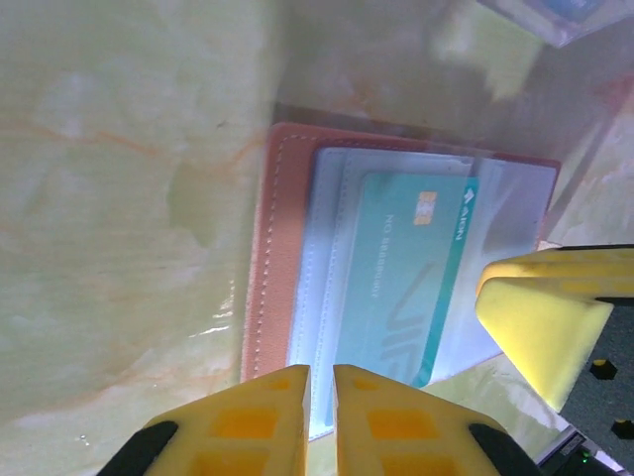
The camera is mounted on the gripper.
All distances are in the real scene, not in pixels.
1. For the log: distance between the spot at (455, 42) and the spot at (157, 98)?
9.7 cm
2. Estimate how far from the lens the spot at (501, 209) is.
15.9 cm
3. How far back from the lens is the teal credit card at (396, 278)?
12.7 cm
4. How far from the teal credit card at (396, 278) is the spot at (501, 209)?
6.4 cm
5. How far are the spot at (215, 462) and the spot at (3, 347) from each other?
5.2 cm
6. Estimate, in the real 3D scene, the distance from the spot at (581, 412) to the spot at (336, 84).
11.4 cm
